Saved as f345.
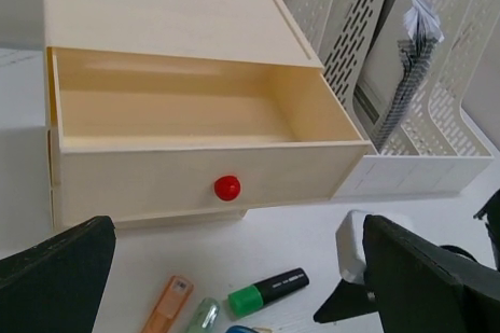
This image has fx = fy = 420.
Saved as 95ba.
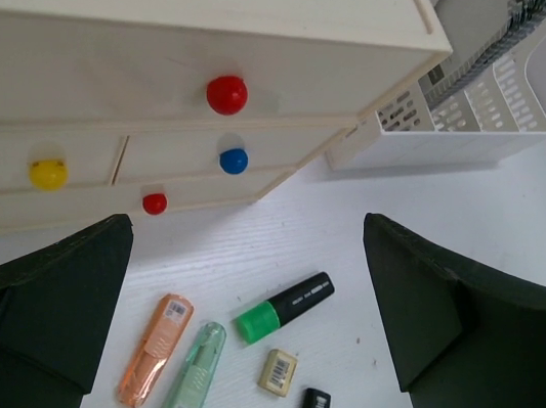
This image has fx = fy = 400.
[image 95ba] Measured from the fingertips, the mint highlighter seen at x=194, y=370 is 8.4 in away.
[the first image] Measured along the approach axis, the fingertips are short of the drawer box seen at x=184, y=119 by 7.9 in.
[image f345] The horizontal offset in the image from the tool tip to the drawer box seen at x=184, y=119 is 2.1 in to the left.
